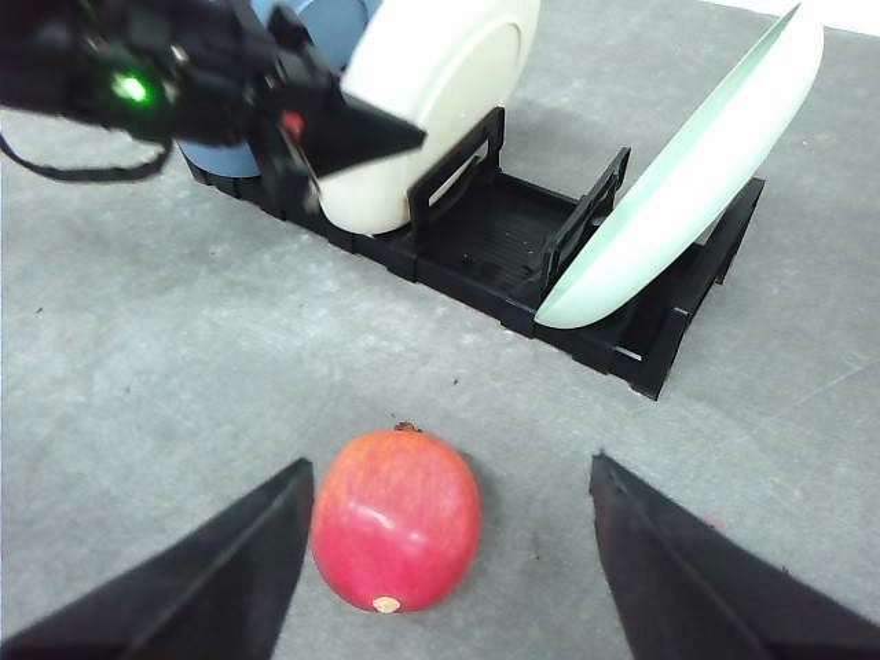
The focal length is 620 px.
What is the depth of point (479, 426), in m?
0.359
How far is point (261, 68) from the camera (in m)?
0.280
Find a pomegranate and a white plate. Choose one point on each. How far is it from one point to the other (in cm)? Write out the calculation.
Pomegranate: pixel (396, 516), depth: about 25.8 cm
White plate: pixel (442, 81), depth: about 31.8 cm
Difference in the image plane: about 20.4 cm
Depth difference = 31.8 - 25.8 = 6.0 cm
Straight-line distance = sqrt(difference in the image plane^2 + depth difference^2) = sqrt(20.4^2 + 6.0^2) = 21.3 cm
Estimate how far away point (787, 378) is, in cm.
36.7
